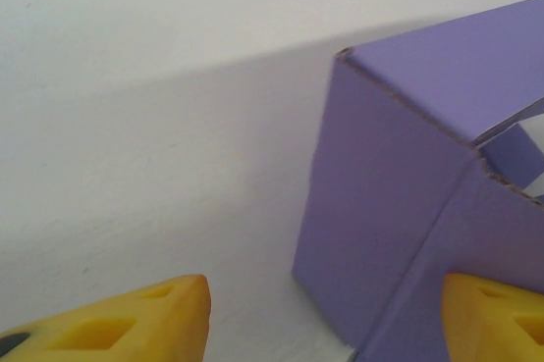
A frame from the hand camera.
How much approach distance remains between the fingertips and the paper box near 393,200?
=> 0.5in
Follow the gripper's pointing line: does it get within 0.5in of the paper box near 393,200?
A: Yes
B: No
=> B
